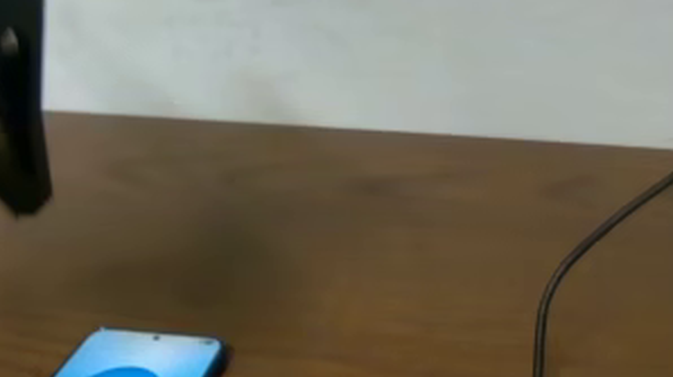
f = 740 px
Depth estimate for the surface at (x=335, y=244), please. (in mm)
474 mm
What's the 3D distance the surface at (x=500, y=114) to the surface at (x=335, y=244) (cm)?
21.4 cm
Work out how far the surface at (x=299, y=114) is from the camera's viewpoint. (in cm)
65.2 cm
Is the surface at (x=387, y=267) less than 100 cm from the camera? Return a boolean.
true
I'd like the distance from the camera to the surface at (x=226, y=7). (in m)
0.625 m
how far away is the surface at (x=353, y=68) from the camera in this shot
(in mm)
619 mm
